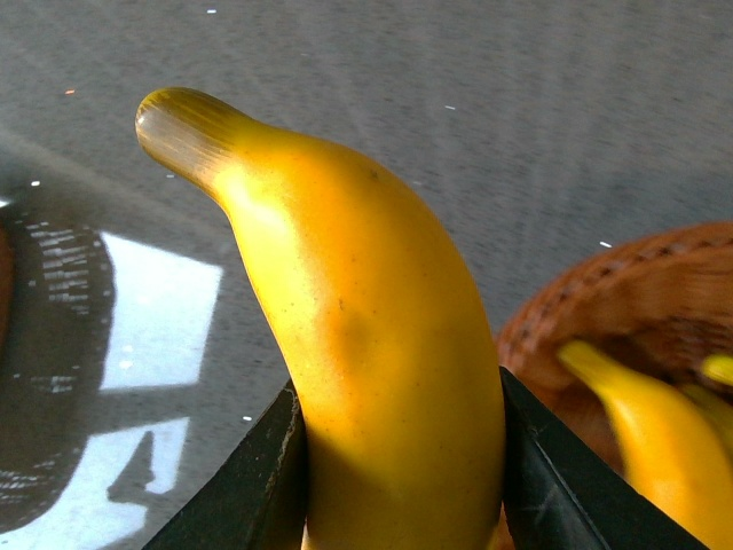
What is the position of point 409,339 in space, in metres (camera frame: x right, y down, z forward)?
(0.007, 0.010, 0.075)

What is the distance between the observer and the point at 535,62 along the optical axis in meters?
0.293

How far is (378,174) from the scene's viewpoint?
0.085m

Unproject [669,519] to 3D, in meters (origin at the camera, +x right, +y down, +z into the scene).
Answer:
(0.041, 0.032, 0.061)

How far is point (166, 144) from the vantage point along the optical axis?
0.303ft

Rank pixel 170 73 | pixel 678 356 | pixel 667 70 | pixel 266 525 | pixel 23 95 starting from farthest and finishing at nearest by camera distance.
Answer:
pixel 23 95, pixel 170 73, pixel 667 70, pixel 678 356, pixel 266 525

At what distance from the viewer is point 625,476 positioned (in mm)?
227

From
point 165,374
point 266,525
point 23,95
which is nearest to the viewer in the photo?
point 266,525

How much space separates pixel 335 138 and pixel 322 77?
0.051 m

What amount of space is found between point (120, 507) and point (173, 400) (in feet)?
0.277

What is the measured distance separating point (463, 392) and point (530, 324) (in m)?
0.141

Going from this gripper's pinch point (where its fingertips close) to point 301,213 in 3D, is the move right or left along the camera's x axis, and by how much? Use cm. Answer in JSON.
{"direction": "left", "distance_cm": 1.9}

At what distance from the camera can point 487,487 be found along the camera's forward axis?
0.078m

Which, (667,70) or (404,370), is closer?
(404,370)

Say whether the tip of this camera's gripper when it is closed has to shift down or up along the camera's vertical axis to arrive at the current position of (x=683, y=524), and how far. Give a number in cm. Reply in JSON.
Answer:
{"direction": "down", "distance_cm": 8.0}

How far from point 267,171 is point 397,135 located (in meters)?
0.244

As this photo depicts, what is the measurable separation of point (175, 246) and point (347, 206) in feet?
0.986

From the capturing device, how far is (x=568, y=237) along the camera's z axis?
0.265 metres

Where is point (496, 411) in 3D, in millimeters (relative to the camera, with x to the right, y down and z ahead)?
(23, 23, 81)

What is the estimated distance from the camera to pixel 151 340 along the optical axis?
337 mm

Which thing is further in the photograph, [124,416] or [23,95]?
[23,95]

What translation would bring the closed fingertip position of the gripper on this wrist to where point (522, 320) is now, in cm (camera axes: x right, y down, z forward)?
(6.3, -0.4, 10.7)

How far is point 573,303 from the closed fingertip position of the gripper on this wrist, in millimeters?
132

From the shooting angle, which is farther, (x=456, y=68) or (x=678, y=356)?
(x=456, y=68)

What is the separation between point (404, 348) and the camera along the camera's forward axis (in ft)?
0.246

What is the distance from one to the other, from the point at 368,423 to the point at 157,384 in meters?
0.302

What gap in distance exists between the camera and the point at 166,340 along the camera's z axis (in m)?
0.333
